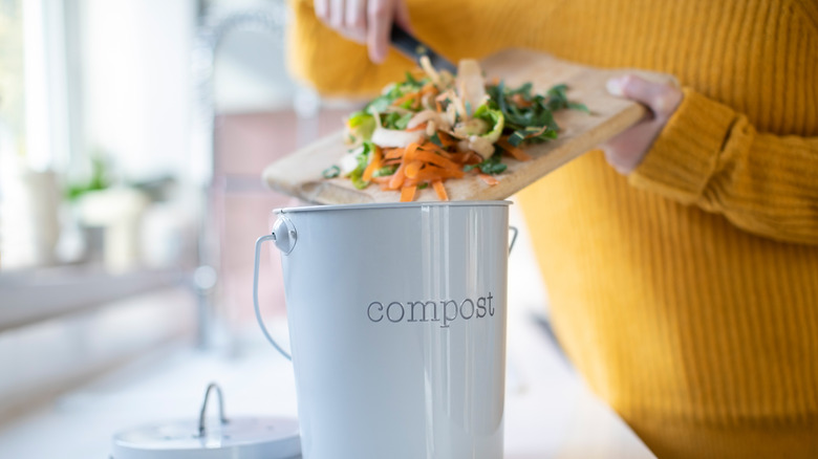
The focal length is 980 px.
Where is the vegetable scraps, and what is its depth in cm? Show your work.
Pixel: (445, 129)
Edge pixels: (323, 173), (581, 104)
Apparent size = sqrt((581 - 323)**2 + (173 - 104)**2) = 267 px
Physical size ~ 19.1 cm
Depth = focal length * physical size / apparent size = 980 * 19.1 / 267 = 70.1 cm
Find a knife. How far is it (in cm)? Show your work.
Pixel: (417, 49)
Edge pixels: (389, 33), (456, 72)
Apparent size = sqrt((456 - 389)**2 + (72 - 33)**2) = 78 px
Physical size ~ 7.4 cm
Depth = focal length * physical size / apparent size = 980 * 7.4 / 78 = 93.0 cm
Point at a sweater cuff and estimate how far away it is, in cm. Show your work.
Pixel: (686, 149)
Edge pixels: (658, 192), (716, 102)
Apparent size = sqrt((716 - 658)**2 + (192 - 102)**2) = 107 px
Physical size ~ 8.5 cm
Depth = focal length * physical size / apparent size = 980 * 8.5 / 107 = 77.9 cm
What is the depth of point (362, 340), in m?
0.59
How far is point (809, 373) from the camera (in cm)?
88.3
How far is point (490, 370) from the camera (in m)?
0.61
